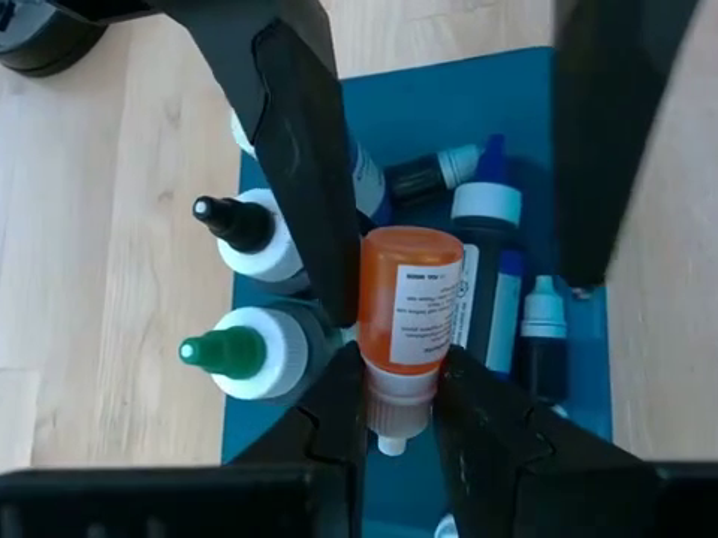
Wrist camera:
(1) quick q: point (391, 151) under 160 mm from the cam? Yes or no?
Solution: no
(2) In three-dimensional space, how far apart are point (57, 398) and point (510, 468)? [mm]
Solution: 314 mm
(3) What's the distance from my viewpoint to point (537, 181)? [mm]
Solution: 207 mm
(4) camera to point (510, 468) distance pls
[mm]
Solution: 61 mm
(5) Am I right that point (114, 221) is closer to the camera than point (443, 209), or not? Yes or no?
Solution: no
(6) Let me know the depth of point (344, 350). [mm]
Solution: 103 mm
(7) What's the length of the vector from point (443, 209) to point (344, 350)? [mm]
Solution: 129 mm
